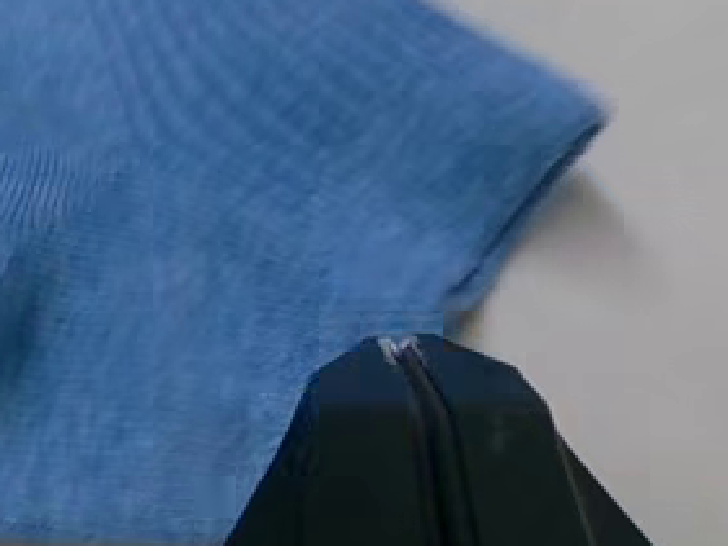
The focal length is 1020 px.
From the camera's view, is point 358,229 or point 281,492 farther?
point 358,229

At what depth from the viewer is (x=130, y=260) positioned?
117 millimetres

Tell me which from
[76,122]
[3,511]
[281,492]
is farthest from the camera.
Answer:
[76,122]

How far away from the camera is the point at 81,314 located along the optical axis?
112mm

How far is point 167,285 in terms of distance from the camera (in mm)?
115

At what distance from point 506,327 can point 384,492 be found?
4.8cm

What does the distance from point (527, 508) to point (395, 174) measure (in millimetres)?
56

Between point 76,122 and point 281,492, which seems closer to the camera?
point 281,492

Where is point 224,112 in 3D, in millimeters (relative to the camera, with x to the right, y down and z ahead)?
(-18, -20, 127)

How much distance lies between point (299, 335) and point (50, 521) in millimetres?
32

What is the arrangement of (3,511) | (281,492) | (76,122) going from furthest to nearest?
(76,122)
(3,511)
(281,492)

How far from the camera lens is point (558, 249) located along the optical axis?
0.12 m

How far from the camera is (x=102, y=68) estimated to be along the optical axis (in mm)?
133

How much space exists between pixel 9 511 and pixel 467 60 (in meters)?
0.07

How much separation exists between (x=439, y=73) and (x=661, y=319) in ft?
0.13

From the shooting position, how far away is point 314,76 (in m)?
0.13

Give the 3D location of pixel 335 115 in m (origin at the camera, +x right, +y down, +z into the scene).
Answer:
(-0.004, -0.019, 0.122)

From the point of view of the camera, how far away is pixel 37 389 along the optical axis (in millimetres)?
106

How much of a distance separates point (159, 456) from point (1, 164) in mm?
43

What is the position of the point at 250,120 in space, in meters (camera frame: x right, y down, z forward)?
(-0.014, -0.019, 0.126)

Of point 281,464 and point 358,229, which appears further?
point 358,229

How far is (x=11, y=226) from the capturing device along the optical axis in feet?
0.37

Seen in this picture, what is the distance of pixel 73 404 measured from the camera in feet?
0.35
